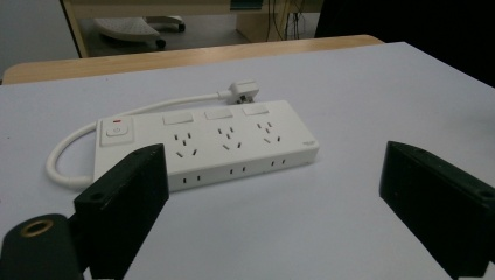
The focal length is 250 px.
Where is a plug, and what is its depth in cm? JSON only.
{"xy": [243, 90], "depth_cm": 31.2}
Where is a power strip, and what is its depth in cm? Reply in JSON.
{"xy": [236, 141], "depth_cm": 25.5}
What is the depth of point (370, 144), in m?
0.323
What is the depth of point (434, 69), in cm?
53.9
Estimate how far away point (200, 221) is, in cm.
21.5
